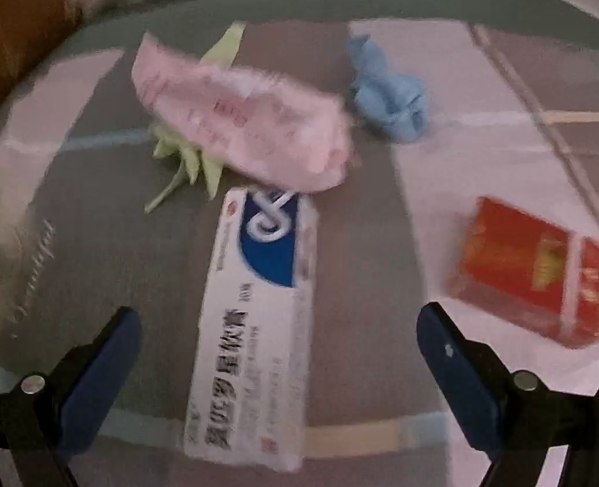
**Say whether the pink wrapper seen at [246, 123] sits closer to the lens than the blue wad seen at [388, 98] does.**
Yes

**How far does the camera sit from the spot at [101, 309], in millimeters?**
175

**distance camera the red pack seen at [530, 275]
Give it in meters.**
0.151

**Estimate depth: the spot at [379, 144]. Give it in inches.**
9.2

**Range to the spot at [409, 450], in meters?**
0.133

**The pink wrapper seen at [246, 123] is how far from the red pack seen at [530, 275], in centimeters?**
16.6

